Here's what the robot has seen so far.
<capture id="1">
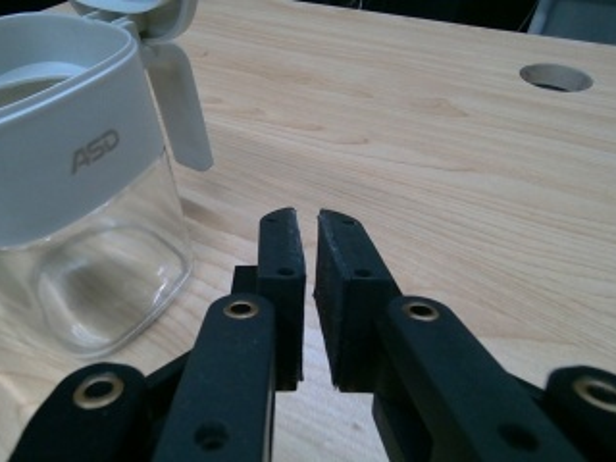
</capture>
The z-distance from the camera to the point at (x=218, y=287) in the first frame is 18.9 cm.
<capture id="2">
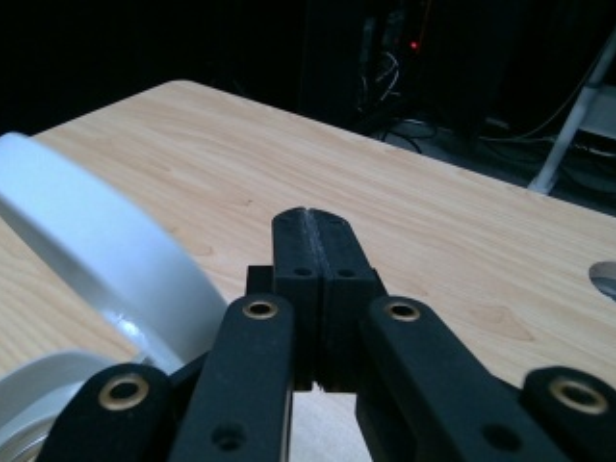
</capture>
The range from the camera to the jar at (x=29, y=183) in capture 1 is 10.3 cm.
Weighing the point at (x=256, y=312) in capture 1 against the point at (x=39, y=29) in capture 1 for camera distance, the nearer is the point at (x=256, y=312) in capture 1.
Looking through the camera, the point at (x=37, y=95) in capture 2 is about 81.1 cm away.
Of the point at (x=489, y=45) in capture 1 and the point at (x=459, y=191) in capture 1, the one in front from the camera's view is the point at (x=459, y=191) in capture 1.
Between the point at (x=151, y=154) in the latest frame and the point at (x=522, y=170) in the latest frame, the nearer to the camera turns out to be the point at (x=151, y=154) in the latest frame.
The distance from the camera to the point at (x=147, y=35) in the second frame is 102.5 cm.
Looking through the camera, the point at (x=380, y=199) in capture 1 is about 23.4 cm away.
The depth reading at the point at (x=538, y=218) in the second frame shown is 37.1 cm.
